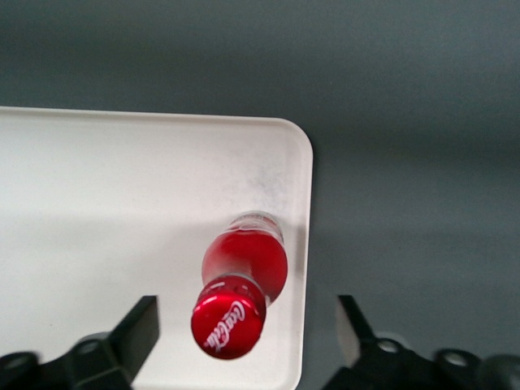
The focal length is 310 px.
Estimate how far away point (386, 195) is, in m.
0.297
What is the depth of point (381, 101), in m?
0.294
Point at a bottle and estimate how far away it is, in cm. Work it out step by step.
Pixel: (244, 263)
Edges: (202, 267), (274, 301)
Size in pixels = √((274 - 202)² + (301 - 267)²) = 80 px
Real size ≈ 4.5 cm
Distance from the camera = focal length × real size / size in pixels = 310 × 4.5 / 80 = 17.4 cm
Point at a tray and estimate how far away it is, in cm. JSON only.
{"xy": [116, 199], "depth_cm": 29.6}
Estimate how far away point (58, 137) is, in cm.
29.4
